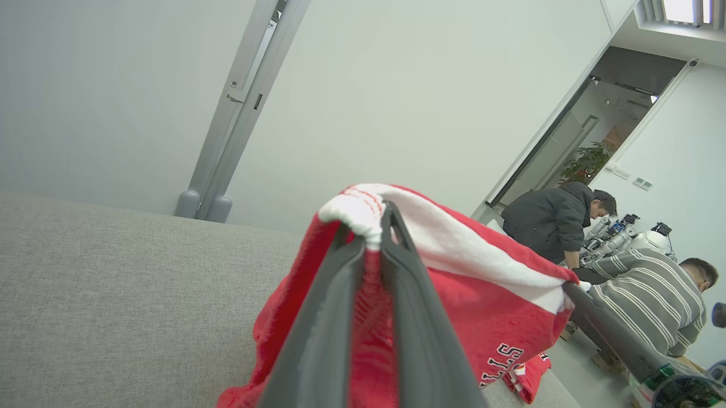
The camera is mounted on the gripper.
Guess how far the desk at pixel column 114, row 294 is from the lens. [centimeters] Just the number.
22.5
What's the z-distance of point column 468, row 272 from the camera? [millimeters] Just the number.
148
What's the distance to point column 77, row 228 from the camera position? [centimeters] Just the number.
26.2
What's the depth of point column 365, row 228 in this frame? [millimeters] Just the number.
82
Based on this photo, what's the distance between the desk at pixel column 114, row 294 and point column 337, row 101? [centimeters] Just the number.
55.6
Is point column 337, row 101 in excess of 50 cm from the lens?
yes
